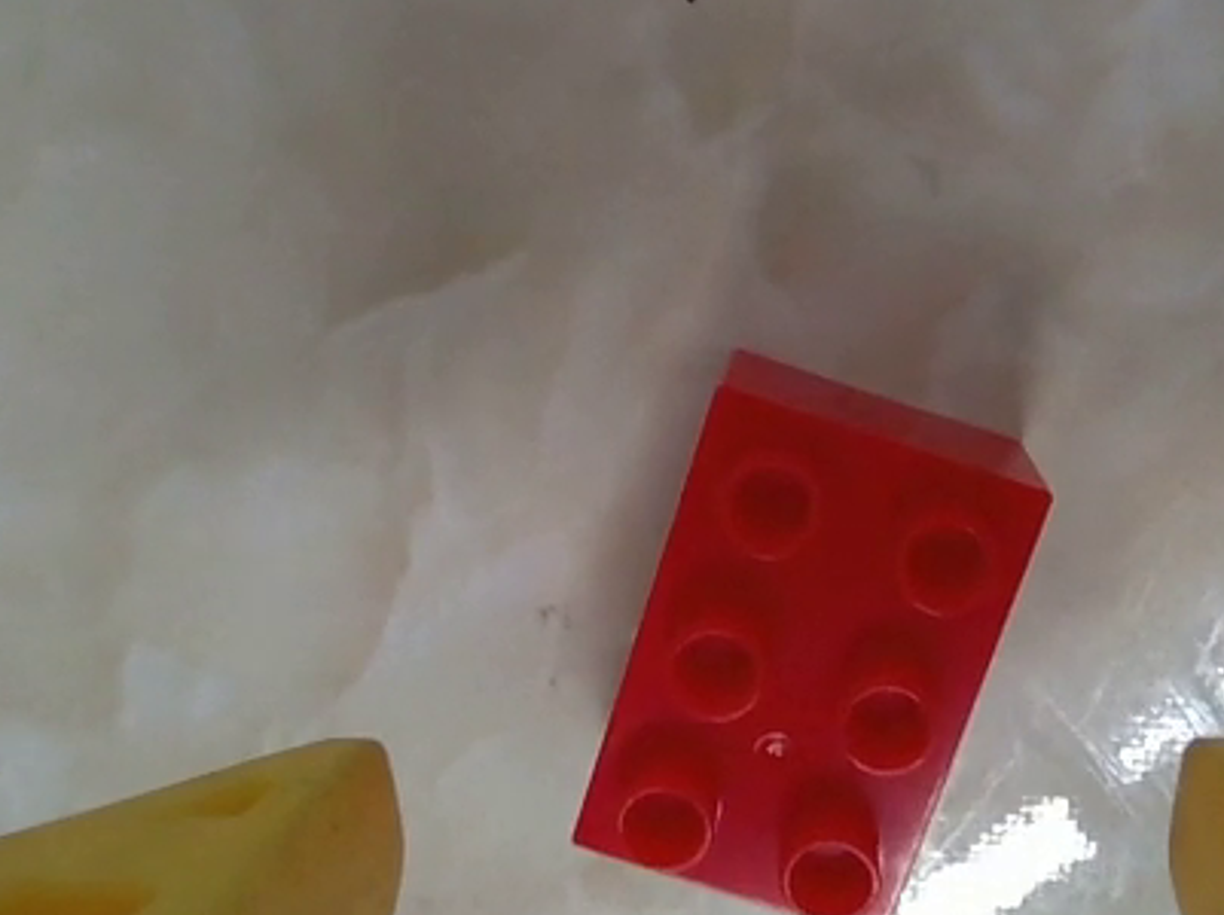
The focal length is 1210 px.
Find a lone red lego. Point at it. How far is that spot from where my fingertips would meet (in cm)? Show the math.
Where the fingertips would meet: at (787, 798), depth ≈ 9.3 cm
Lone red lego: at (816, 648), depth ≈ 10.9 cm
Forward = object depth - fingertip depth = 10.9 - 9.3 = 1.6 cm
Right of the fingertips ≈ 0.3 cm
Down from the fingertips ≈ -0.8 cm
Straight-line distance = √(forward² + right² + down²) = √(1.6² + 0.3² + (-0.8)²) = 1.8 cm
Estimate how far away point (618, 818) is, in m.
0.109
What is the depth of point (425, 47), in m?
0.121
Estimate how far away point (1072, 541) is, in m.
0.127
